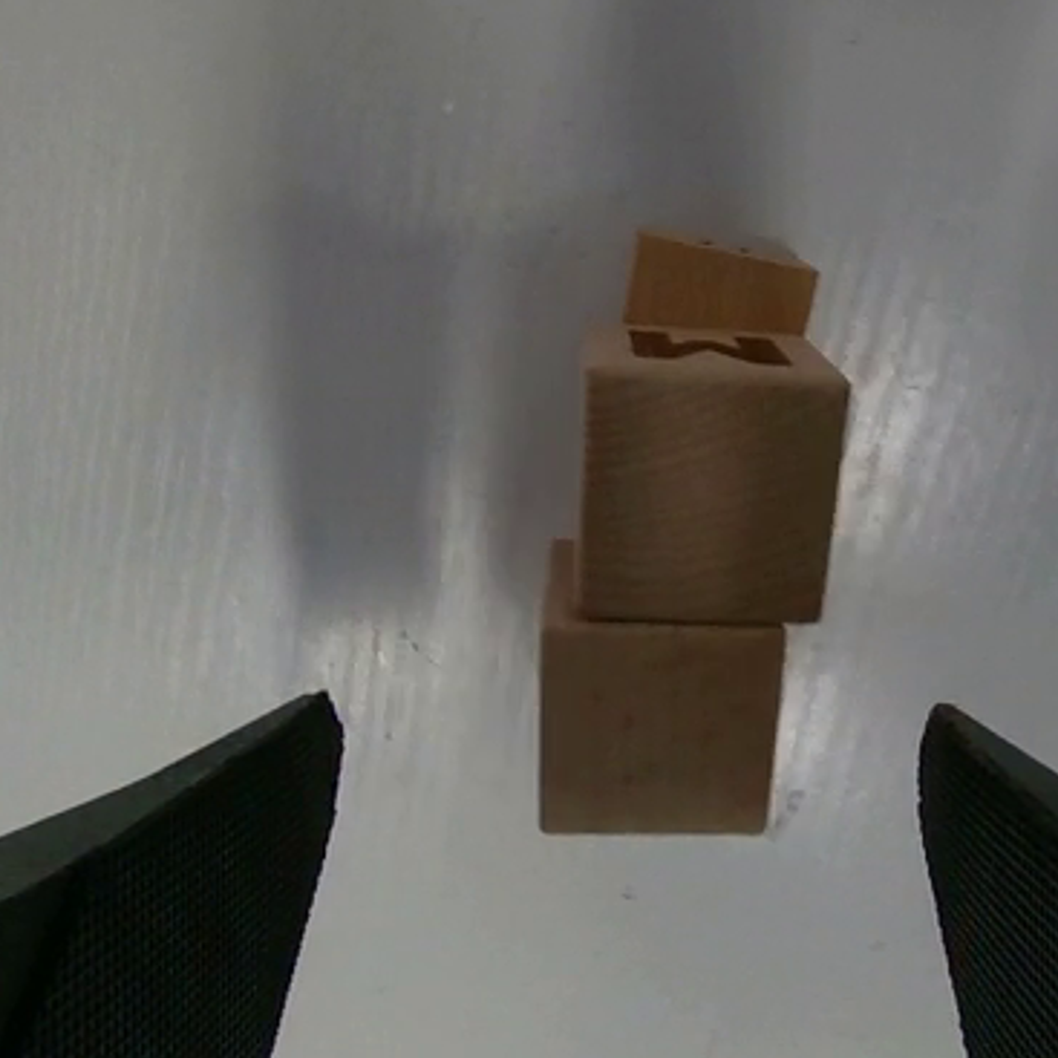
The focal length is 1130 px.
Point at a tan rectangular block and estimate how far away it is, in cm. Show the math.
Position in the image: (661, 713)
Endpoints: (540, 687), (779, 690)
Size in pixels = sqrt((779 - 540)^2 + (690 - 687)^2) = 239 px
True size: about 2.9 cm
Distance = focal length * true size / size in pixels = 1130 * 2.9 / 239 = 13.7 cm
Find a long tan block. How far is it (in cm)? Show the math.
Position in the image: (693, 281)
Endpoints: (632, 274), (812, 300)
Size in pixels = sqrt((812 - 632)^2 + (300 - 274)^2) = 182 px
True size: about 2.4 cm
Distance = focal length * true size / size in pixels = 1130 * 2.4 / 182 = 14.9 cm
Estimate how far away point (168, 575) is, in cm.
17.4
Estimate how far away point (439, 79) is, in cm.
14.9
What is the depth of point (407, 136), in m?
0.152
